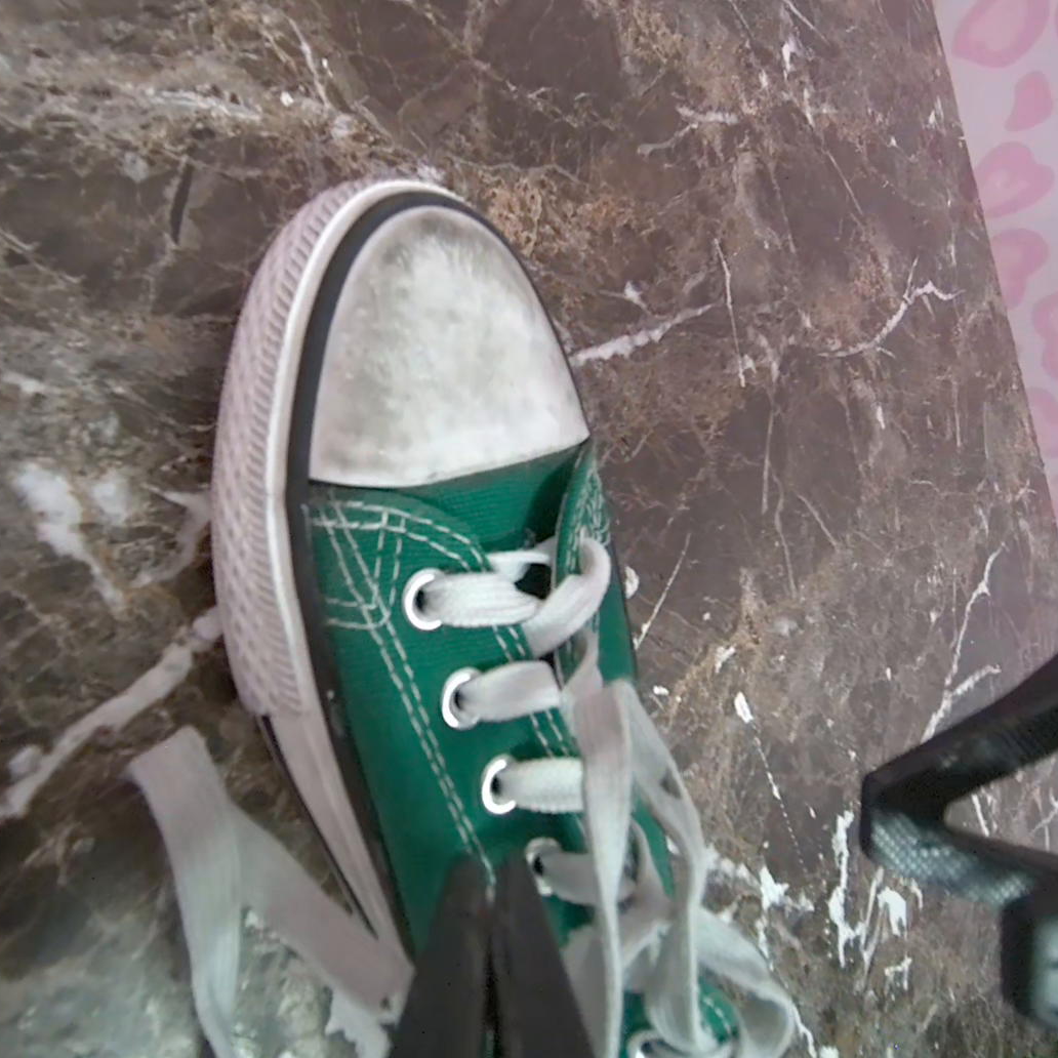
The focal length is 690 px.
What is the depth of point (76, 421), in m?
0.122
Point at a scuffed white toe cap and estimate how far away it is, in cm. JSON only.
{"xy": [444, 378], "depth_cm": 12.2}
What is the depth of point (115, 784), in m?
0.118
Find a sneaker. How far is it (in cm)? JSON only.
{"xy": [417, 566], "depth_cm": 11.4}
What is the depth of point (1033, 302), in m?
0.572
